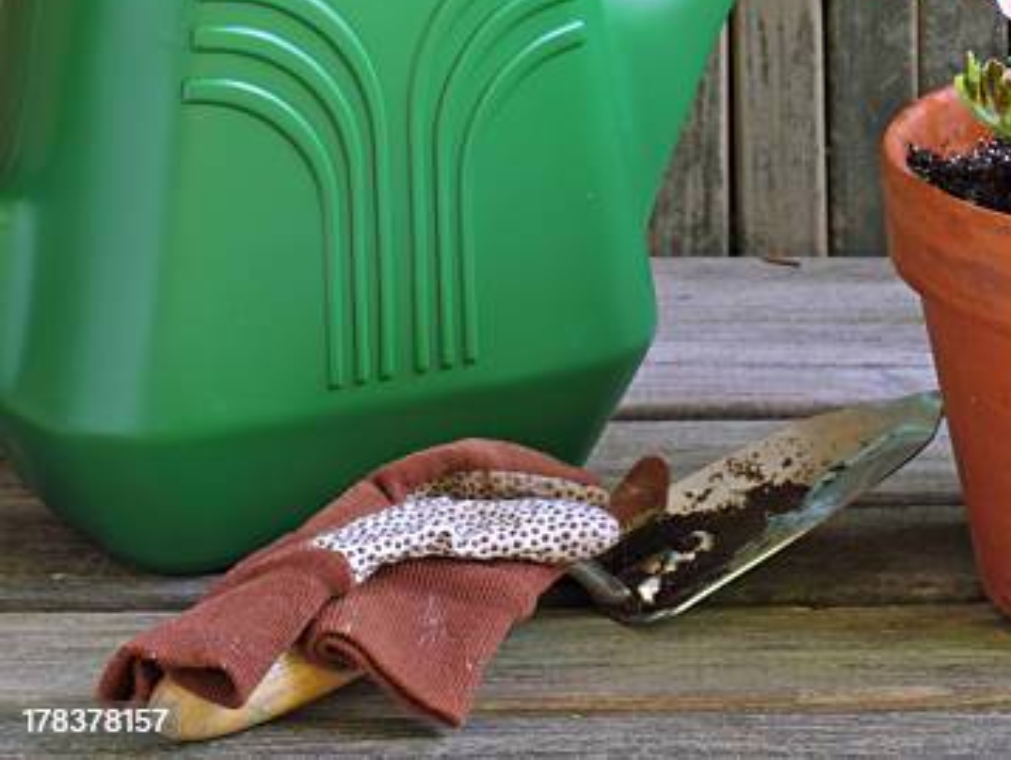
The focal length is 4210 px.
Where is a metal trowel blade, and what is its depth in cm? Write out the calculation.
Position in the image: (797, 461)
Opposite edges: (597, 603), (938, 396)
Apparent size = sqrt((938 - 597)^2 + (603 - 396)^2) = 399 px
Real size ≈ 13.3 cm
Distance from the camera = focal length * real size / apparent size = 4210 * 13.3 / 399 = 140.3 cm
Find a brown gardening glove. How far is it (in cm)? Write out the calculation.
Position in the image: (396, 580)
Opposite edges: (97, 687), (662, 478)
Apparent size = sqrt((662 - 97)^2 + (687 - 478)^2) = 602 px
Real size ≈ 18.4 cm
Distance from the camera = focal length * real size / apparent size = 4210 * 18.4 / 602 = 128.7 cm
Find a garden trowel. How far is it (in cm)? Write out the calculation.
Position in the image: (665, 538)
Opposite edges: (168, 735), (941, 419)
Apparent size = sqrt((941 - 168)^2 + (735 - 419)^2) = 835 px
Real size ≈ 27.3 cm
Distance from the camera = focal length * real size / apparent size = 4210 * 27.3 / 835 = 137.6 cm
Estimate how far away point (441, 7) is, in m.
1.351
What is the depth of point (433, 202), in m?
1.356
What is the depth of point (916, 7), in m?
1.730
